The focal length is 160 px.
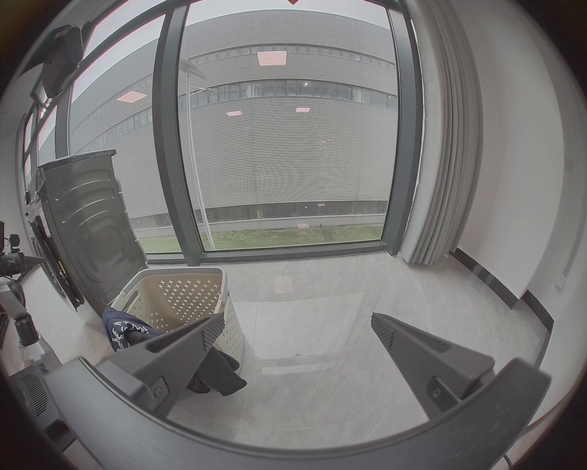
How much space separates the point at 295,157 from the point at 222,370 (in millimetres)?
1022

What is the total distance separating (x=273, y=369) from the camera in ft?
1.573

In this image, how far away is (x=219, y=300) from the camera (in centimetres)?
36.9

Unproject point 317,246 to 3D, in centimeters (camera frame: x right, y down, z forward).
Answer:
(17.7, 8.8, 117.7)

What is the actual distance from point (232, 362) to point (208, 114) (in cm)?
117.1

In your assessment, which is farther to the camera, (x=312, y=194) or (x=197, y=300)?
(x=312, y=194)

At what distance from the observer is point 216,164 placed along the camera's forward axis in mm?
871

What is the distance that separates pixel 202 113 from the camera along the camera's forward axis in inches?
28.35

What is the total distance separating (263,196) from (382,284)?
914mm

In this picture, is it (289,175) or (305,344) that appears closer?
(305,344)

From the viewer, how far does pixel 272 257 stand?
110.3cm

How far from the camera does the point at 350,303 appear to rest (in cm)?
75.6

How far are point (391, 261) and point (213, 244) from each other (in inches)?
52.11

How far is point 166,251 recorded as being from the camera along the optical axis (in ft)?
3.530

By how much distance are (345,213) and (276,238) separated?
0.526m

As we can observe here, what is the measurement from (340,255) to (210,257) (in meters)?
0.952

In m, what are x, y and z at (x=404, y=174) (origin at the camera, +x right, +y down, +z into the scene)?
(0.733, -0.404, 0.893)

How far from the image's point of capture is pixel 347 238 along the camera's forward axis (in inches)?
47.34

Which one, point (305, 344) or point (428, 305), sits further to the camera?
point (428, 305)

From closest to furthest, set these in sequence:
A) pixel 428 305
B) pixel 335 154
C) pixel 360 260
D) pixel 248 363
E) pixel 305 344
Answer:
pixel 248 363
pixel 305 344
pixel 428 305
pixel 335 154
pixel 360 260

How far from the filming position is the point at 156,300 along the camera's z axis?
484mm

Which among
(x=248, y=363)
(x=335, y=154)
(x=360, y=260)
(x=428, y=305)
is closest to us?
(x=248, y=363)

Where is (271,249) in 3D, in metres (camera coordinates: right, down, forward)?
(-0.167, 0.107, 1.153)
